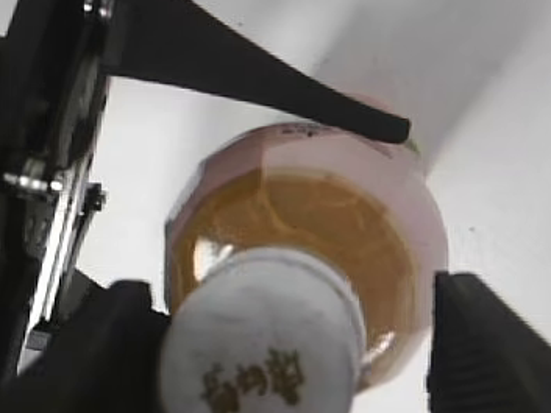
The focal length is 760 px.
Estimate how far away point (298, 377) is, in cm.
11.0
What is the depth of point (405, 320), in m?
0.152
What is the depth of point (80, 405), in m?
0.085
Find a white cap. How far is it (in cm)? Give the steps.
Location: (263, 348)
Edge pixels: (168, 329), (355, 391)
Apparent size = sqrt((355 - 168)^2 + (391 - 329)^2) = 197 px
True size ≈ 2.9 cm
Distance from the camera = focal length * true size / apparent size = 760 * 2.9 / 197 = 11.2 cm
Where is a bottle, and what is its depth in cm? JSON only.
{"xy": [305, 232], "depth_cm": 14.5}
